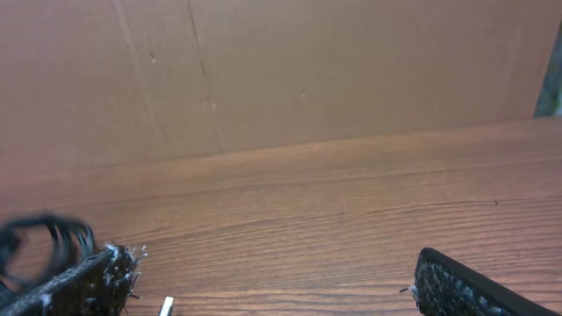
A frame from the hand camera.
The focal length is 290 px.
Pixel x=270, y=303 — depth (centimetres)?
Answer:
28.8 centimetres
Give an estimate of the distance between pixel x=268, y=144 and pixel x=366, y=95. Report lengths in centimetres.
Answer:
23.4 centimetres
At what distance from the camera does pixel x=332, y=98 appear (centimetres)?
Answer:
59.3 centimetres
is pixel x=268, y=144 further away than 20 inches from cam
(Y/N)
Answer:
Y
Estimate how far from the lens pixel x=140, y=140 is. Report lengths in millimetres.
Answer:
653 millimetres
